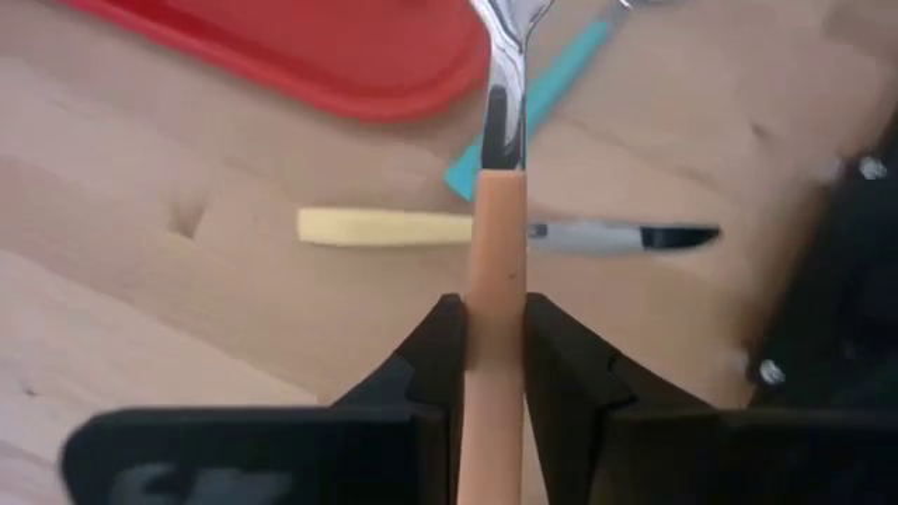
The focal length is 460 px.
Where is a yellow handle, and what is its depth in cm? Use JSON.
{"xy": [331, 226], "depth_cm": 24.1}
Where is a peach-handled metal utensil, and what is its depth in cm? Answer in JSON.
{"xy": [497, 268], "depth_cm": 10.0}
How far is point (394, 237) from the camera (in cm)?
24.0
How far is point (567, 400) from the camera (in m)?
0.073
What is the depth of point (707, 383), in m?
0.237
